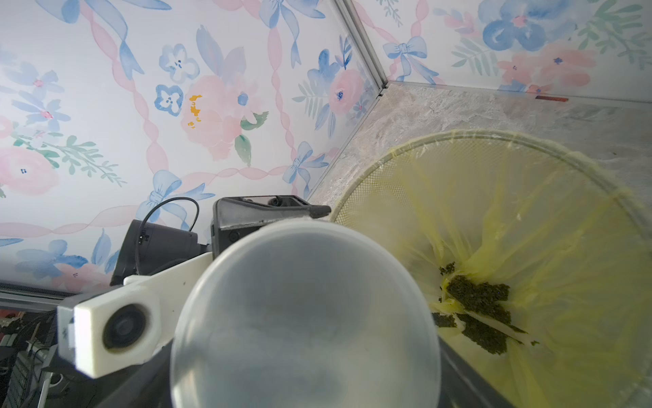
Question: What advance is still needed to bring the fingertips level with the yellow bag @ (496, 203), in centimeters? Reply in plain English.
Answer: To be level with the yellow bag @ (496, 203), the gripper must still advance 16.3 cm.

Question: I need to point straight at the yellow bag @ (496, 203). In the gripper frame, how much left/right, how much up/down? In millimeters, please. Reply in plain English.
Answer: The sideways and vertical offset from the gripper's axis to the yellow bag @ (496, 203) is 201 mm right and 23 mm down.

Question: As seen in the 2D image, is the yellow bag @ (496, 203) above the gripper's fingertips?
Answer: Yes.

